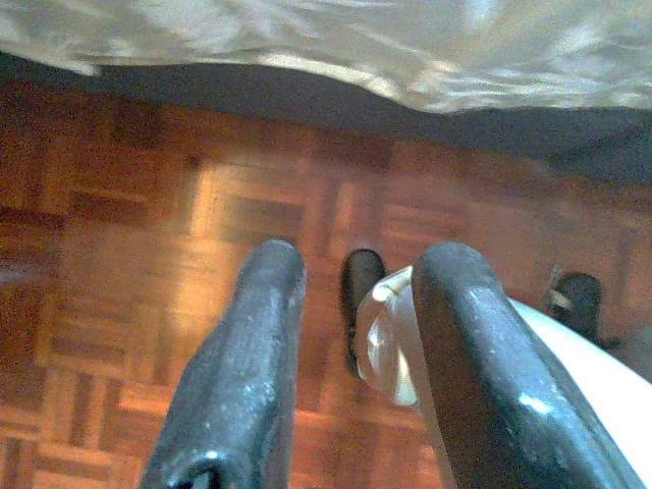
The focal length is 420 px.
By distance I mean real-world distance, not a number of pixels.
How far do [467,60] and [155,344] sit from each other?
24.56 inches

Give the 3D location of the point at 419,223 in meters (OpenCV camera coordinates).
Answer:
(0.145, -0.033, 0.659)

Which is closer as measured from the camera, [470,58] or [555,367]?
[555,367]

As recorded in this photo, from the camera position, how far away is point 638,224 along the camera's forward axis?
646 millimetres

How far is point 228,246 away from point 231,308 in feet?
1.998

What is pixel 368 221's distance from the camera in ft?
2.175

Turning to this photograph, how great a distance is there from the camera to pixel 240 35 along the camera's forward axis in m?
0.286

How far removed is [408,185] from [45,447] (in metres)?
0.759

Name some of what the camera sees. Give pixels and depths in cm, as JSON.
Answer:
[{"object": "wooden floor", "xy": [123, 256], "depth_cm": 66.9}]

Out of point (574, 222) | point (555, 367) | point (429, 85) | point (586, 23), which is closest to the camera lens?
point (555, 367)

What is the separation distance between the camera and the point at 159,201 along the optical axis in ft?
2.171

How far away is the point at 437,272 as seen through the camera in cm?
8.5

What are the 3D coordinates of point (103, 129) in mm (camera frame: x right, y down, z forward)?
(-369, -186, 657)

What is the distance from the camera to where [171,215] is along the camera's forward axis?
2.175ft

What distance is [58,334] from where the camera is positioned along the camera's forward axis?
0.676m

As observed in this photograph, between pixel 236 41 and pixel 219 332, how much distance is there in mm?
284

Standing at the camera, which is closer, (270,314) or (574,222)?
(270,314)

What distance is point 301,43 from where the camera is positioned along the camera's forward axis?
29.0cm
